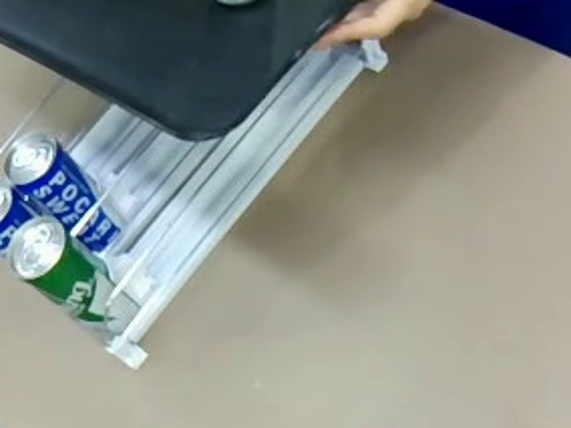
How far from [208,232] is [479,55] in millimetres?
309

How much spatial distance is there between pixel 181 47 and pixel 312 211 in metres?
0.196

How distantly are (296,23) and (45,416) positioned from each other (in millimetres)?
404

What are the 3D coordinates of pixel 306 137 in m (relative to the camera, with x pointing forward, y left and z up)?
(0.685, -0.020, 0.072)

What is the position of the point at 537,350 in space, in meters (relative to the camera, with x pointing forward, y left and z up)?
(0.532, -0.194, -0.102)

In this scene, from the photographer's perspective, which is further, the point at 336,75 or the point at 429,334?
the point at 336,75

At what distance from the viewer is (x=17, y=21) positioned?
0.602 m

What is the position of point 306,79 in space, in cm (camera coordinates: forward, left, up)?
(71.4, -2.1, 13.3)

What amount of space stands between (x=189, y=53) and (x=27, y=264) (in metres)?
0.197

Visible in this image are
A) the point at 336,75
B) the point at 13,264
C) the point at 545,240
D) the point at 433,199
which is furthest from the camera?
the point at 336,75

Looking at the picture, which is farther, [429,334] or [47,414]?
[47,414]

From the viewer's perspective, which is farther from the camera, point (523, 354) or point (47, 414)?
point (47, 414)

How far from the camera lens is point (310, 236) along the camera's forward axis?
0.632m

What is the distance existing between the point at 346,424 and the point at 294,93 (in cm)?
32.7

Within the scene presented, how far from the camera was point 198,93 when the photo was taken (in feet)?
1.643

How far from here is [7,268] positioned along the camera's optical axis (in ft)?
2.343

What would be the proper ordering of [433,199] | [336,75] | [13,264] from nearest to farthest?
[13,264], [433,199], [336,75]

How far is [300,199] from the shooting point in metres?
0.654

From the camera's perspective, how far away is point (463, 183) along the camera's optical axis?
617mm

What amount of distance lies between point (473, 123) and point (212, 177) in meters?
0.247

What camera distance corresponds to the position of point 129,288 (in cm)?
63.6

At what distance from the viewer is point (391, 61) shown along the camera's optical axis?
27.69 inches

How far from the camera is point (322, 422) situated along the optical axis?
55.0 cm
